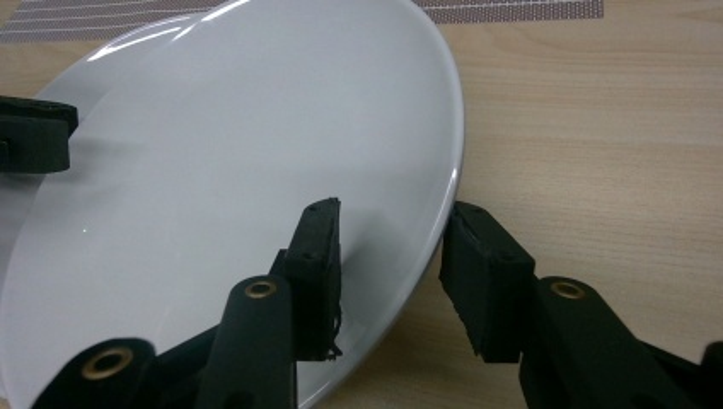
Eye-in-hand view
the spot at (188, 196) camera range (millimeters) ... 168
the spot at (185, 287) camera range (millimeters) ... 138
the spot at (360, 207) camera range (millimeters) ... 118
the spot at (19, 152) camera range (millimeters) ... 157
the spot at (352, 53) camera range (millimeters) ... 155
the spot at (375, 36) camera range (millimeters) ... 147
